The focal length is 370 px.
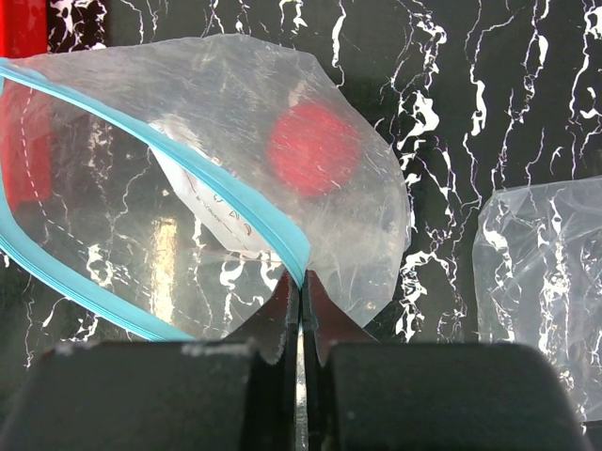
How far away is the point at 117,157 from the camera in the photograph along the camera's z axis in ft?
1.142

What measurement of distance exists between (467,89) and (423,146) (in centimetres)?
6.8

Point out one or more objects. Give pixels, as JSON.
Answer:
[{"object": "red apple", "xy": [313, 148]}, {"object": "clear zip-top bag", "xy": [188, 197]}, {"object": "light-blue zipper", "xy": [235, 193]}]

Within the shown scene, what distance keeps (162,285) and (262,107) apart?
19.4cm

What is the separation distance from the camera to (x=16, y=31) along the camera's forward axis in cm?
29.1

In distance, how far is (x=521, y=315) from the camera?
0.363 metres

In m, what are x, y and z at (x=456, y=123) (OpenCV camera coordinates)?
(0.146, -0.102, 0.352)

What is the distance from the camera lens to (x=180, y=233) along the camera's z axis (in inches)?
13.95

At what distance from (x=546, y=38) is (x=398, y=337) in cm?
32.3

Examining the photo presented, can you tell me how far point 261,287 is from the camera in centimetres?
35.9

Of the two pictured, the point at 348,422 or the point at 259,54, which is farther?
the point at 259,54

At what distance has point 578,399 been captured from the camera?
0.367 metres

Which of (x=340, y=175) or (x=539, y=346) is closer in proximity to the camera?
(x=340, y=175)

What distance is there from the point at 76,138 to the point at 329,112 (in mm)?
236

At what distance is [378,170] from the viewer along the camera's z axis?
1.143 feet

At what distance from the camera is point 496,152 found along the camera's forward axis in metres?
0.354

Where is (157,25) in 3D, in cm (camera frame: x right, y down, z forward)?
(-13.8, -19.2, 34.3)

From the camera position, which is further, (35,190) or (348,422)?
(35,190)
